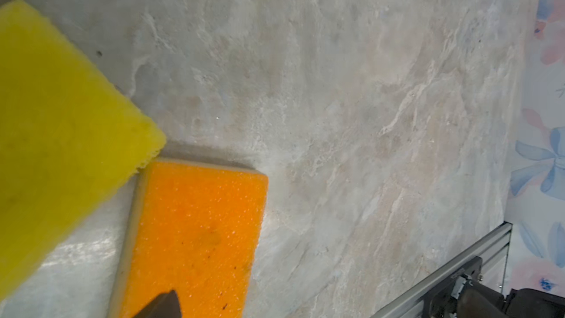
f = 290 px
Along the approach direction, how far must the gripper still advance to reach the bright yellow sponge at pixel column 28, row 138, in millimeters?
About 37 mm.
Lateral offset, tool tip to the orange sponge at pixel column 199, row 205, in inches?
Left by 2.4 in.
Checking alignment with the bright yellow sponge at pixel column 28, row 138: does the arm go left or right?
Left.
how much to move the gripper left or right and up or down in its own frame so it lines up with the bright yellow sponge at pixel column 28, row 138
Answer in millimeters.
Left by 107 mm, then up by 40 mm.
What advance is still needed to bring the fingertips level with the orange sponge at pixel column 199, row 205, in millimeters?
About 64 mm.
